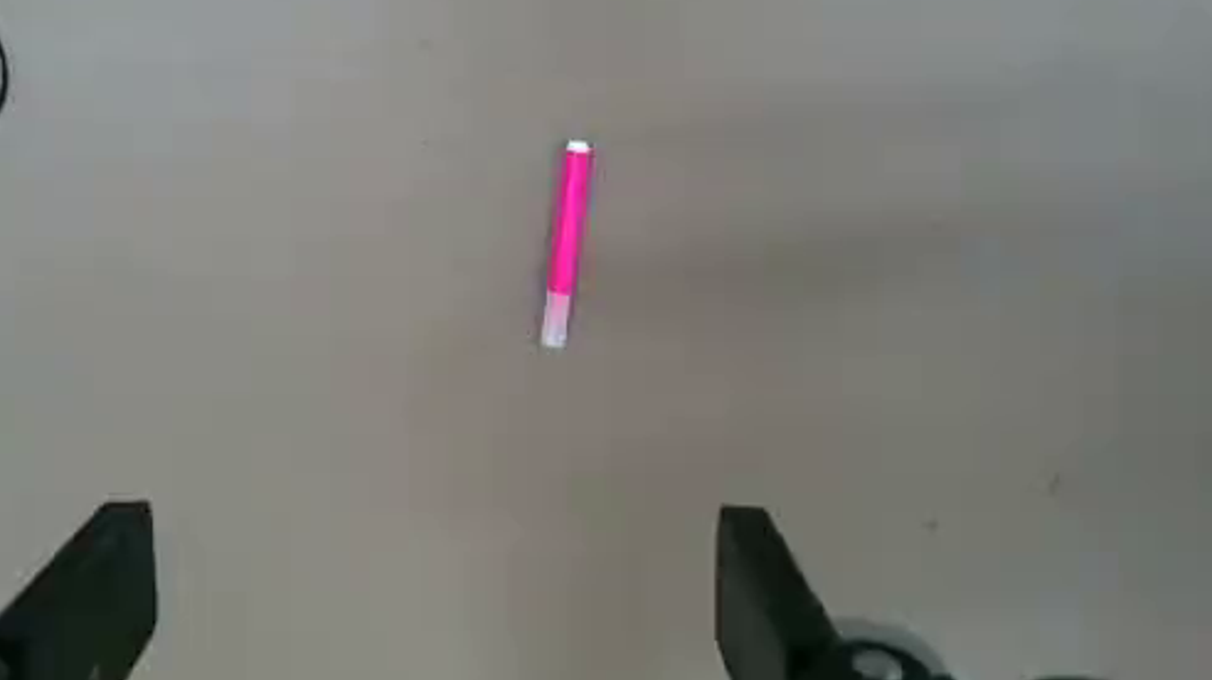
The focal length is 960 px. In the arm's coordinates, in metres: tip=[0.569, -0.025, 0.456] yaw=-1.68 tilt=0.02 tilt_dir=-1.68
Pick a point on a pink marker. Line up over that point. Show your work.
Pink marker: pixel (577, 153)
Where the gripper would land: (474, 200)
Gap right in the image ≈ 0.064 m
Gap up in the image ≈ 0.030 m
Image right, in the arm's axes = (cos(yaw), sin(yaw)) = (cos(-1.68), sin(-1.68)) = (-0.109, -0.994)
Image up, in the arm's axes = (-sin(yaw), cos(yaw)) = (0.994, -0.109)
Move = gap right · image right + gap up · image up = 0.064 · (-0.109, -0.994) + 0.030 · (0.994, -0.109) = (0.023, -0.067) m
Goal = tip + move = (0.569, -0.025) + (0.023, -0.067) = (0.592, -0.092) m
Distance to move = √(0.023² + (-0.067)²) = 0.071 m
Already lined up (within 0.02 m)? 0.071 ≥ 0.02, so no
